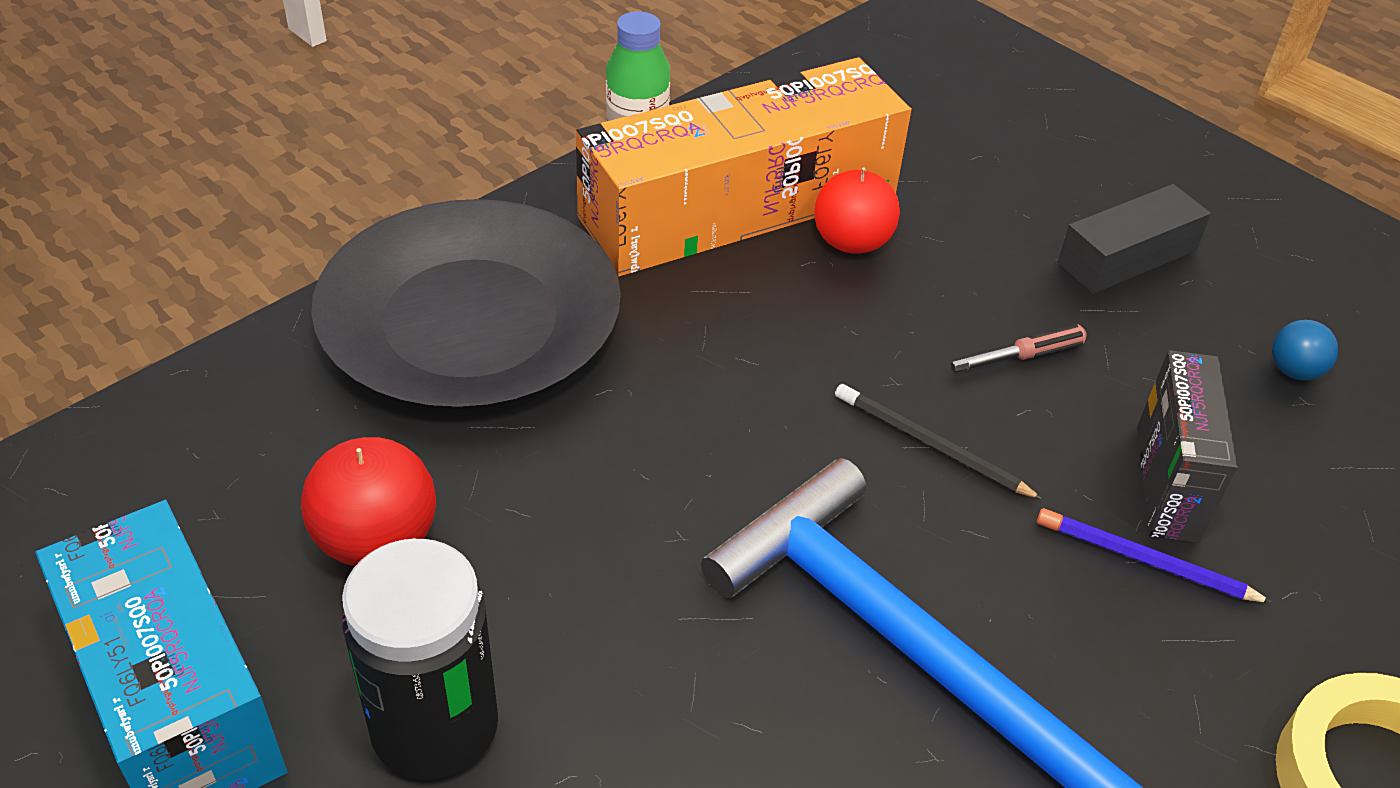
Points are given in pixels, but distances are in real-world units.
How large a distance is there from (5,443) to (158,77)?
1.863 metres

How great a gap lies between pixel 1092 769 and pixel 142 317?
1.756 m

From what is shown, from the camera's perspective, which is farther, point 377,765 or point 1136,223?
point 1136,223

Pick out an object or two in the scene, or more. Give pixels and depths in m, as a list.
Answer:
- box (160, 657): 0.648 m

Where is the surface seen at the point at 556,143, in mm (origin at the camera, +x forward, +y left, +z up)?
(2417, 251, 439)

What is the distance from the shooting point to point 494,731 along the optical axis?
2.301 ft

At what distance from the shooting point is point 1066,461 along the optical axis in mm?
858

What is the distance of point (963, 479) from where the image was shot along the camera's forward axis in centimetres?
84.4

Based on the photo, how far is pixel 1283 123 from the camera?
2559 mm

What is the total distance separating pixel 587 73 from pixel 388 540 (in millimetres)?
1948

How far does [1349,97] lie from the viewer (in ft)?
8.553

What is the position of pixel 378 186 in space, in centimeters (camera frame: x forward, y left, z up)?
(231.2, 53.9, 34.8)

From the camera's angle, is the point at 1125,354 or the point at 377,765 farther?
the point at 1125,354

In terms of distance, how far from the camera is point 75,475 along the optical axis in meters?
0.815

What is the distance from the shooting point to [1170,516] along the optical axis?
80.4 centimetres

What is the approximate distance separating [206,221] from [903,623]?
5.873 feet

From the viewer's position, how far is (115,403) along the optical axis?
2.808 feet

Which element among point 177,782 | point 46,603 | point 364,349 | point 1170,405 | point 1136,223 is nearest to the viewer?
point 177,782
